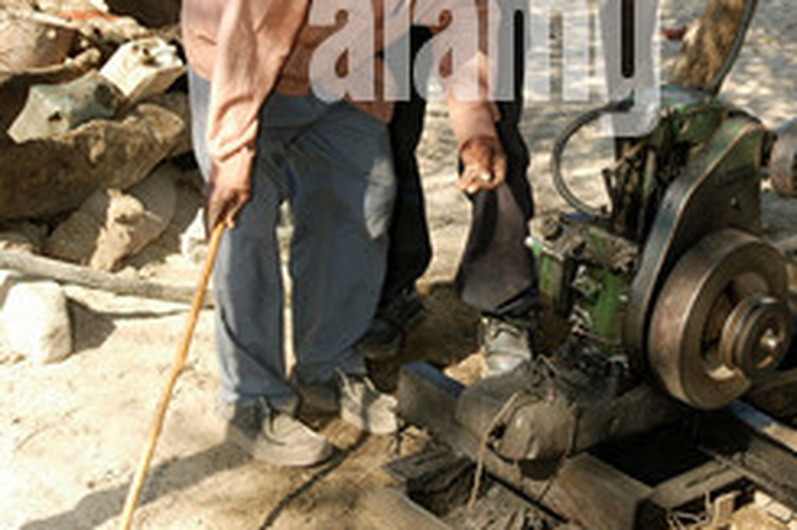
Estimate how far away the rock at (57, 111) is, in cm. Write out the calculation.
Endpoints: (9, 129), (120, 104)
Real span ≈ 37.5 cm
Span in pixels = sqrt((120 - 9)^2 + (129 - 104)^2) = 114 px
Focal length ≈ 1400 px
Depth = focal length * real span / span in pixels = 1400 * 37.5 / 114 = 460.5 cm
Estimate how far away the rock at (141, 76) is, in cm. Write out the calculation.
Endpoints: (111, 94), (176, 46)
Real span ≈ 28.4 cm
Span in pixels = sqrt((176 - 111)^2 + (94 - 46)^2) = 81 px
Depth = focal length * real span / span in pixels = 1400 * 28.4 / 81 = 490.9 cm
